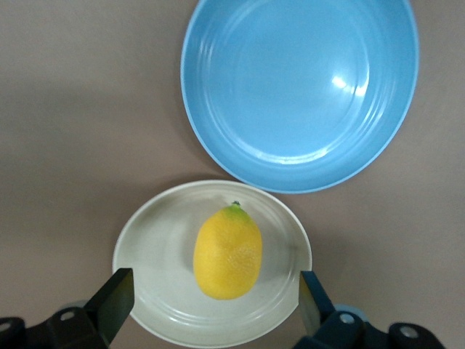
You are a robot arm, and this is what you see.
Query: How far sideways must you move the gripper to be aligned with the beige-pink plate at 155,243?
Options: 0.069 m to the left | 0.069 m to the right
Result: 0.069 m to the left
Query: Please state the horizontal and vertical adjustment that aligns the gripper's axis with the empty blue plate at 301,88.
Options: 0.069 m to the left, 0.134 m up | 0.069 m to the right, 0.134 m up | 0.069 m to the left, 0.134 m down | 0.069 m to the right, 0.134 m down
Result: 0.069 m to the right, 0.134 m up
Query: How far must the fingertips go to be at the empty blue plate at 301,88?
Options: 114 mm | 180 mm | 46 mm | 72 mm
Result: 180 mm
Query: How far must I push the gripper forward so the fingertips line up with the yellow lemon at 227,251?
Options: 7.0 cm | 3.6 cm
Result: 7.0 cm
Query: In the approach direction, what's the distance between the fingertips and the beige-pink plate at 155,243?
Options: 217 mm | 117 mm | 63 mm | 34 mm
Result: 117 mm
